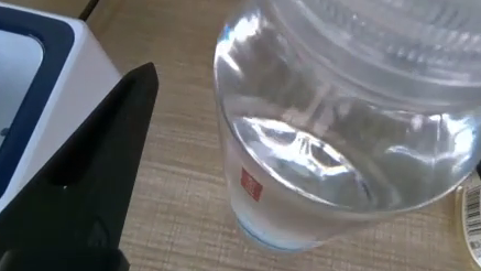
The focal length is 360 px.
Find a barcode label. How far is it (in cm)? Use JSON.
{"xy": [473, 215], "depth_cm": 19.8}
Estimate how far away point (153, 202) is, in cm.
21.0
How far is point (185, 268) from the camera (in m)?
0.196
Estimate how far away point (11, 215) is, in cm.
6.7
